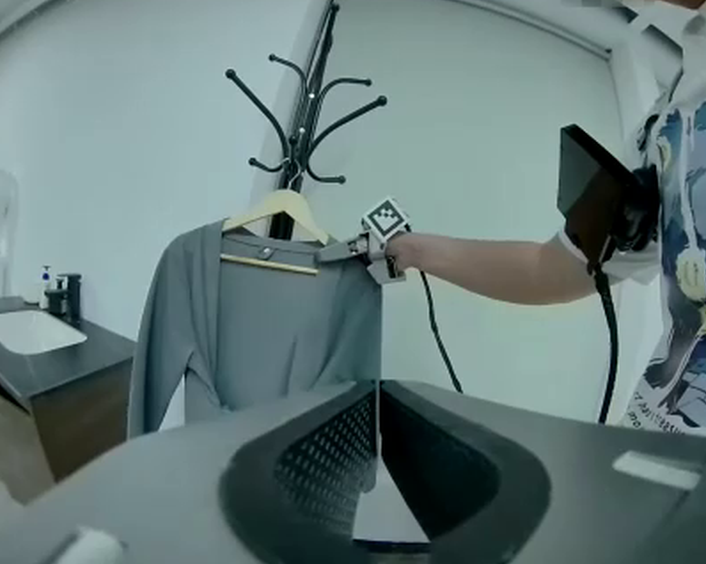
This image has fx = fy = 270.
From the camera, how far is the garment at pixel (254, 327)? Around 51.8 centimeters.
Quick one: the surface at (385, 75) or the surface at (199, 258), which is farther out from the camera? That's the surface at (385, 75).
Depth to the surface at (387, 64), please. That's 88.9 centimeters.
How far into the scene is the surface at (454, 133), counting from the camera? Depth: 89.3 centimeters.
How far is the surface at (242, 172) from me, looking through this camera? Close to 80.2 centimeters.
